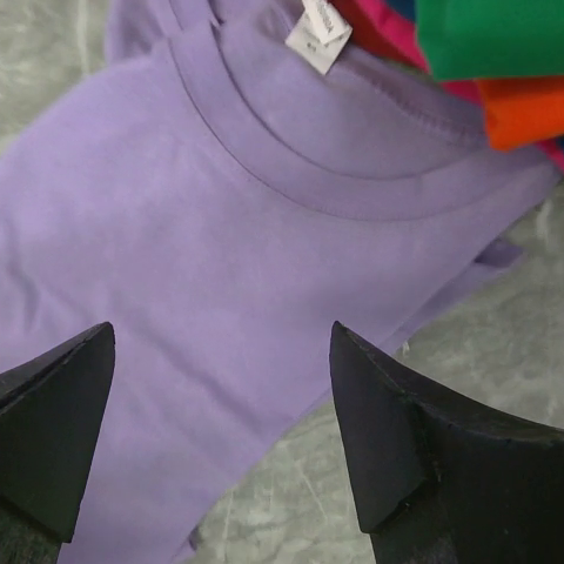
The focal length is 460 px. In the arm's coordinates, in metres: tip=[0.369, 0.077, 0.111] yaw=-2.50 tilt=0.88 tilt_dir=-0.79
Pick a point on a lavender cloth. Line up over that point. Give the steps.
Lavender cloth: pixel (209, 212)
Where the gripper would land: (260, 312)
Gap right in the picture ≈ -0.027 m
Gap up in the picture ≈ 0.054 m
Picture right, in the arm's axes = (cos(yaw), sin(yaw)) = (cos(-2.50), sin(-2.50)) = (-0.801, -0.598)
Picture up, in the arm's axes = (-sin(yaw), cos(yaw)) = (0.598, -0.801)
Move = gap right × picture right + gap up × picture up = -0.027 × (-0.801, -0.598) + 0.054 × (0.598, -0.801) = (0.054, -0.027) m
New position = tip + move = (0.369, 0.077) + (0.054, -0.027) = (0.423, 0.050) m
Length of the move = √(0.054² + (-0.027)²) = 0.060 m
Lined up already (within 0.02 m)? 0.060 ≥ 0.02, so no
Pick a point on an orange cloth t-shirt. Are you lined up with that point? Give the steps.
Orange cloth t-shirt: pixel (528, 111)
Where the gripper would land: (260, 312)
Gap right in the picture ≈ 0.097 m
Gap up in the picture ≈ 0.072 m
Picture right, in the arm's axes = (cos(yaw), sin(yaw)) = (cos(-2.50), sin(-2.50)) = (-0.801, -0.598)
Picture up, in the arm's axes = (-sin(yaw), cos(yaw)) = (0.598, -0.801)
Move = gap right × picture right + gap up × picture up = 0.097 × (-0.801, -0.598) + 0.072 × (0.598, -0.801) = (-0.035, -0.116) m
New position = tip + move = (0.369, 0.077) + (-0.035, -0.116) = (0.334, -0.039) m
Length of the move = √((-0.035)² + (-0.116)²) = 0.121 m
Lined up (within 0.02 m)? 0.121 ≥ 0.02, so no
